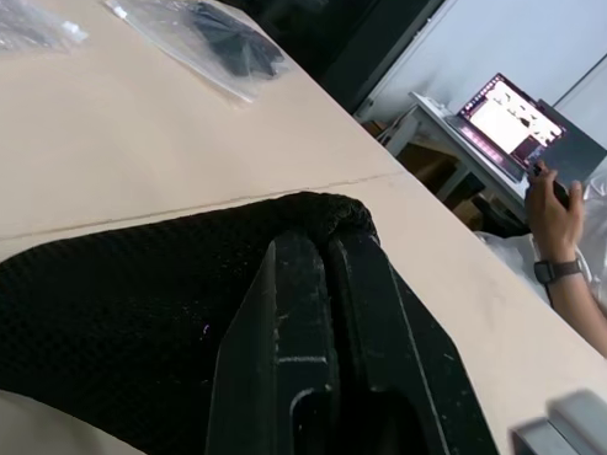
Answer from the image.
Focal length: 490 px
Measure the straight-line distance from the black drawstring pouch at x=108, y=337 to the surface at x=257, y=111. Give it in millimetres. roughly 431 mm
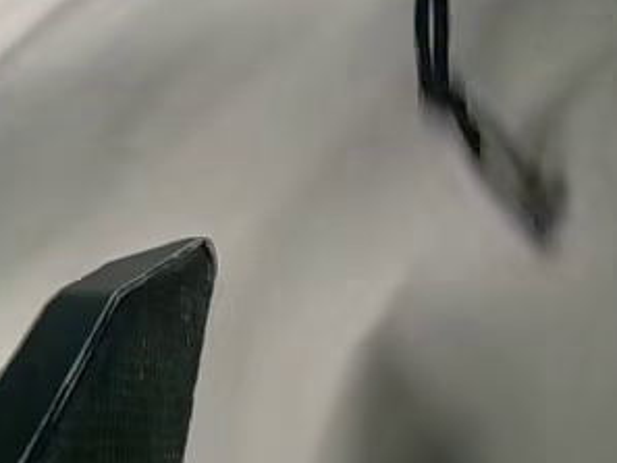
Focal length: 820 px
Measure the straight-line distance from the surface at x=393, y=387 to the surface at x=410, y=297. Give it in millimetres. roughly 14 mm
